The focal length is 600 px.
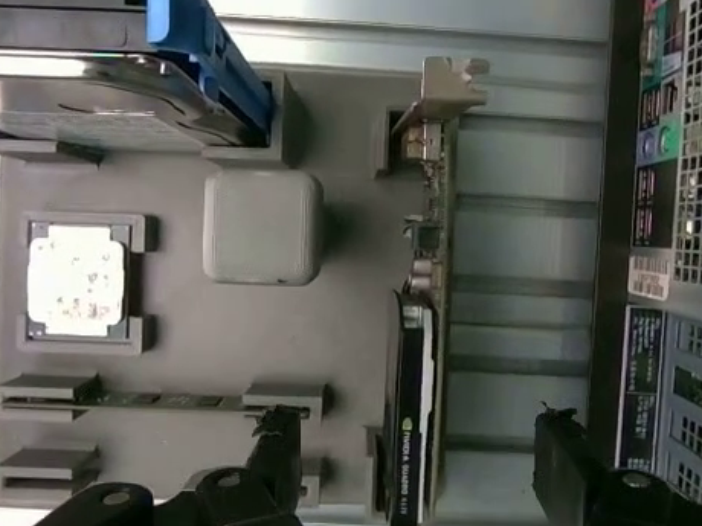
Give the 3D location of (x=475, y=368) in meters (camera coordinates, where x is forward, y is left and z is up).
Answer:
(0.297, -0.062, -0.052)

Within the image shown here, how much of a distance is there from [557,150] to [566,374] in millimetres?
111

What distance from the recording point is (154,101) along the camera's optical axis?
17.0 cm

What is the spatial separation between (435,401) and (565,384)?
0.352 ft

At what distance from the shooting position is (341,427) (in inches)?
11.71

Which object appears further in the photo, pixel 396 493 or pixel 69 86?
pixel 396 493

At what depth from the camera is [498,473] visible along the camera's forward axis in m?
0.30

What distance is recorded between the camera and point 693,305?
21.9 centimetres

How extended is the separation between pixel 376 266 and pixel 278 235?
146 millimetres

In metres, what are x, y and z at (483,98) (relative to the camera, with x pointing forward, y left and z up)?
(0.166, -0.037, 0.047)

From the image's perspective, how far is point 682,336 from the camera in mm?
264

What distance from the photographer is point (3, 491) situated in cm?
28.0

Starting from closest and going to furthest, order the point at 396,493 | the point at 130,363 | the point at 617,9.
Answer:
1. the point at 396,493
2. the point at 617,9
3. the point at 130,363

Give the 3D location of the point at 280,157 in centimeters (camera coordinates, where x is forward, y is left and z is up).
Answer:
(25.0, 2.9, 4.4)

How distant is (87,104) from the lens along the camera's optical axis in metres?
0.18

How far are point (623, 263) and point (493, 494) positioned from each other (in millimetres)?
132

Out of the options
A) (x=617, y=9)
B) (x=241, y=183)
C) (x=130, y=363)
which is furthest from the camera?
(x=130, y=363)

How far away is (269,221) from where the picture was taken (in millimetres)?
150

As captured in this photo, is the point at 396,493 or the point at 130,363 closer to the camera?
the point at 396,493

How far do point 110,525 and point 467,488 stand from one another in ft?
0.80

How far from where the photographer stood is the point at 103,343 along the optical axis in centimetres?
28.5

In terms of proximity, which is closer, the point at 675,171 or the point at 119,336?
the point at 675,171
